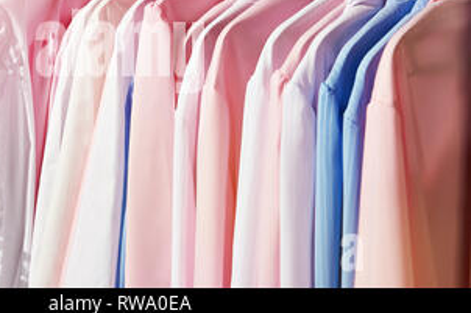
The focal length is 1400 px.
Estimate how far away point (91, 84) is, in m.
2.156
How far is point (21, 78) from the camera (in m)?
2.253
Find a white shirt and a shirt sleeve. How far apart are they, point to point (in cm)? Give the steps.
White shirt: at (8, 117), depth ≈ 224.7 cm
Shirt sleeve: at (297, 187), depth ≈ 196.0 cm
Difference across the image ≈ 43.6 cm
Depth difference = 224.7 - 196.0 = 28.7 cm
Total distance = √(difference across the image² + depth difference²) = √(43.6² + 28.7²) = 52.2 cm
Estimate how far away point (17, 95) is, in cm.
225.3
